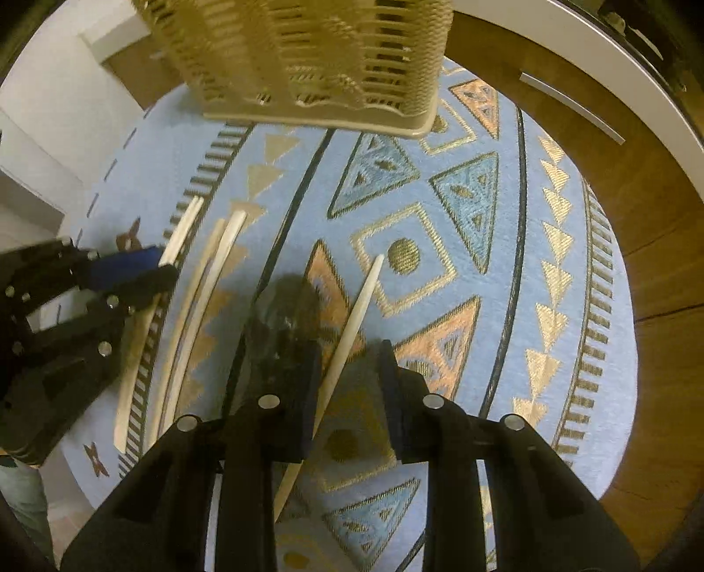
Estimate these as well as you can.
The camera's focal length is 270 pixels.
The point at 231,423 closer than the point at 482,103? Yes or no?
Yes
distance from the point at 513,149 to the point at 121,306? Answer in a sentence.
Going straight from the point at 513,149 to the point at 121,306 covers 25.6 cm.
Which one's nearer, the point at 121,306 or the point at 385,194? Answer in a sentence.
When the point at 121,306 and the point at 385,194 are compared by distance to the camera, the closer is the point at 121,306.
